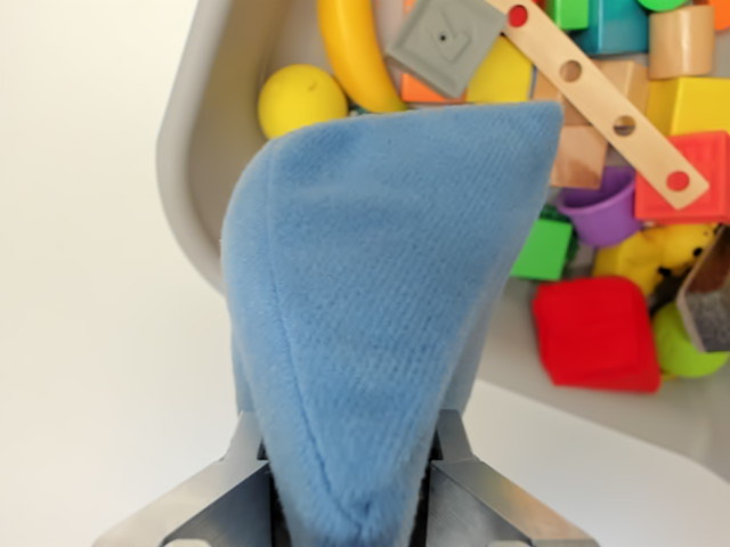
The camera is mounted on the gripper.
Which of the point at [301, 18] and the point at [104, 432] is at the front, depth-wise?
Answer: point at [301, 18]
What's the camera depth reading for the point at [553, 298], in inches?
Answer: 17.3
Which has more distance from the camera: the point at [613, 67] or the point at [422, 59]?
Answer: point at [613, 67]
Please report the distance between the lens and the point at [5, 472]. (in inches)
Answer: 20.7
